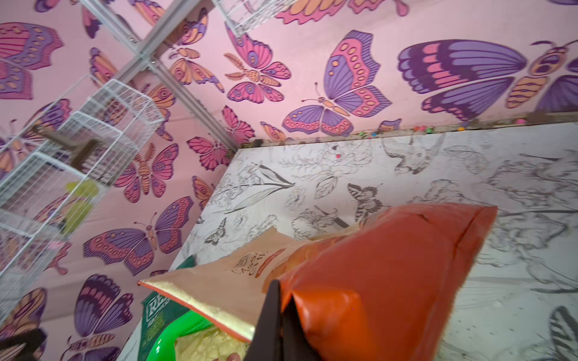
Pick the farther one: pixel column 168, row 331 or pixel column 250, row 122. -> My answer is pixel column 250, row 122.
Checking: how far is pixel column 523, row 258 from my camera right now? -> Around 24.5 centimetres.
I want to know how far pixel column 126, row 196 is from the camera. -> Estimated at 58.7 centimetres.
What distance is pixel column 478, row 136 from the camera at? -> Depth: 34.4 centimetres.
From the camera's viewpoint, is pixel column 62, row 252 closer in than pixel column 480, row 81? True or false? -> False
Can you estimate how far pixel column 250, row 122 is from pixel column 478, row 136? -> Looks like 56.6 centimetres.
